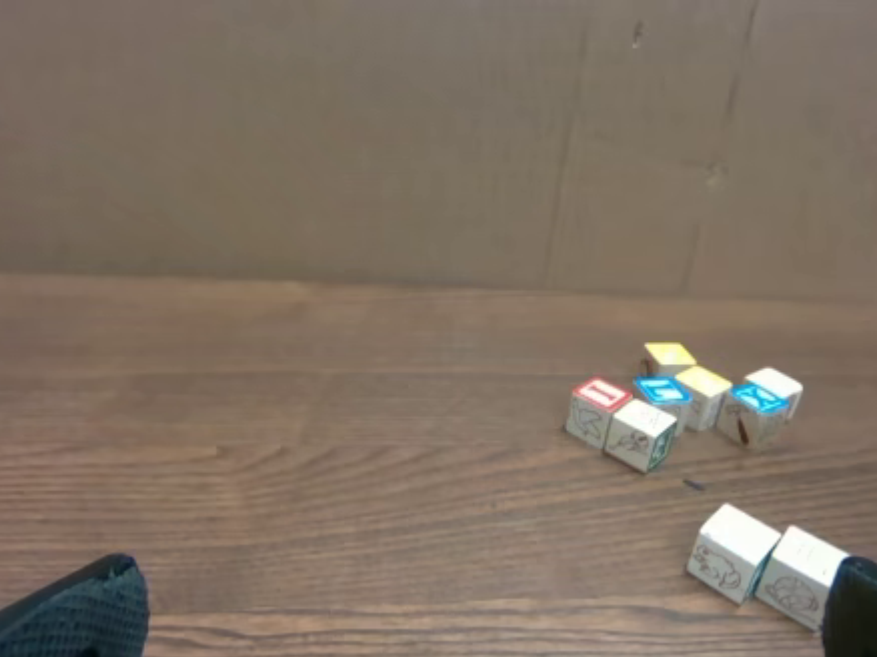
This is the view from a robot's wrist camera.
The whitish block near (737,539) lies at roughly 31.4 centimetres from the camera.
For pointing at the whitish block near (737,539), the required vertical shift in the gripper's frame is down.
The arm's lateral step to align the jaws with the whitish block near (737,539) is 12.8 centimetres right.
